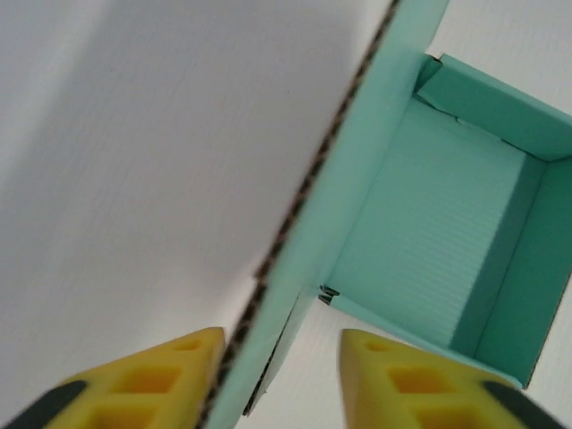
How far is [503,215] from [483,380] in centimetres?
20.1

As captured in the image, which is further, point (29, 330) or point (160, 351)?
point (29, 330)

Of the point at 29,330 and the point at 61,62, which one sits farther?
the point at 61,62

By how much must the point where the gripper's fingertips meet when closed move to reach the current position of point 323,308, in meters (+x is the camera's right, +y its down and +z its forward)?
(0.023, 0.023, 0.122)

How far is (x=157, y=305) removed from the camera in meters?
0.21

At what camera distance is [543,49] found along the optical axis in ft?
0.84

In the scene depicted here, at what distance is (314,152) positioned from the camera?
23.3 cm

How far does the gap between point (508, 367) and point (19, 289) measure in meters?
0.29

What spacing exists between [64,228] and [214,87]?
0.432 feet

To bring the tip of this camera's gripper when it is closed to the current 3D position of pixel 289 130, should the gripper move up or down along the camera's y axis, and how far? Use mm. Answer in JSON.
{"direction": "up", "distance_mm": 91}

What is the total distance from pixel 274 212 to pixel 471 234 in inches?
5.09

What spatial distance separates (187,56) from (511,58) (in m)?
0.23

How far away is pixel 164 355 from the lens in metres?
0.07

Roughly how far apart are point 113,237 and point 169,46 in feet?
0.44

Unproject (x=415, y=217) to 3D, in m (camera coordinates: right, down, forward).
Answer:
(0.086, 0.002, 0.228)

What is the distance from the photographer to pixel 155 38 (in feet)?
0.79

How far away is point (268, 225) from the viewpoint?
0.730 feet

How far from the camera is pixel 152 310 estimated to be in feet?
0.69

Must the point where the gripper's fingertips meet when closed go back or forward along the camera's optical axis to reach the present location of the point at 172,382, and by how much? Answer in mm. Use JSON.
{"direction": "back", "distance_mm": 23}

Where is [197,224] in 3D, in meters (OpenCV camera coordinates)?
(-0.054, 0.006, 0.220)

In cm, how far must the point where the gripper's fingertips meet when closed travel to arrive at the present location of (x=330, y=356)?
13.0

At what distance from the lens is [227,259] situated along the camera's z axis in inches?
8.55

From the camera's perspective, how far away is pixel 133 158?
22.5 centimetres

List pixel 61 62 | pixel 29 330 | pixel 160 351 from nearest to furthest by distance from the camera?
pixel 160 351 → pixel 29 330 → pixel 61 62

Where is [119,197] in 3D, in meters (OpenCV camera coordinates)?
(-0.104, -0.011, 0.220)

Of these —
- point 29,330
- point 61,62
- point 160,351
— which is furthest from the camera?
point 61,62

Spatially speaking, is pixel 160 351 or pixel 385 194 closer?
pixel 160 351
